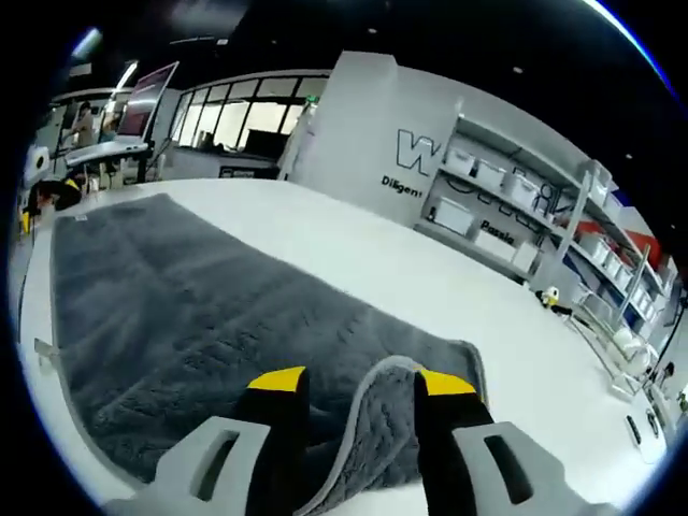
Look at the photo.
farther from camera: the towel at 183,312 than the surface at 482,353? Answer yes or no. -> no
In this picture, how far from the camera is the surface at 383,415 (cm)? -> 15.1 centimeters
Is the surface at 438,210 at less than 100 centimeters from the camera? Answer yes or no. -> no
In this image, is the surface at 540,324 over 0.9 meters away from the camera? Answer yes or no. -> no
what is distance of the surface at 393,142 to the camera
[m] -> 2.384 meters
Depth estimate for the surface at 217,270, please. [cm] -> 24.4 centimeters
